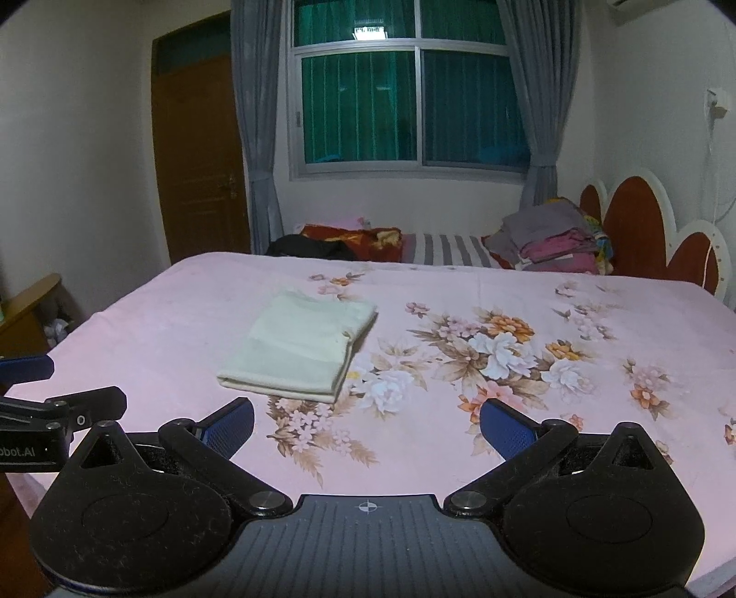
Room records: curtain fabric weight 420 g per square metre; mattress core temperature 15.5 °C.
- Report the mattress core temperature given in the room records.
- 15.5 °C
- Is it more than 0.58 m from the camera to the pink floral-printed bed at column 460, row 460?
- No.
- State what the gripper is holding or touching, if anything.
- The gripper's jaws are open and holding nothing.
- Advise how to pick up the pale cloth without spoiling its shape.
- Grip its layers together at an edge and lift gently so that it stays folded.
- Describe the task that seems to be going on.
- It looks like a cloth-handling task, such as folding or moving laundry on a bed.
